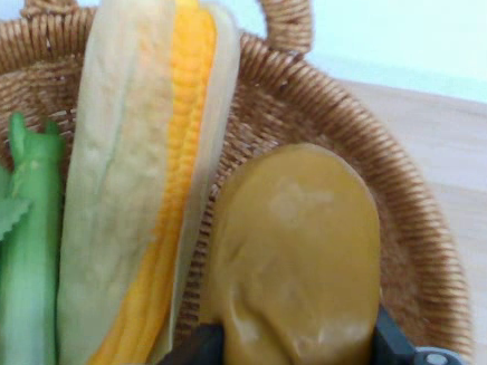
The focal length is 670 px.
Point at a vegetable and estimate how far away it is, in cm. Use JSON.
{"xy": [298, 282], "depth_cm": 17.1}
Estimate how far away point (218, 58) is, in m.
0.22
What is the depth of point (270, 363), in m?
0.17
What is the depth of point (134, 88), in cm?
21.9
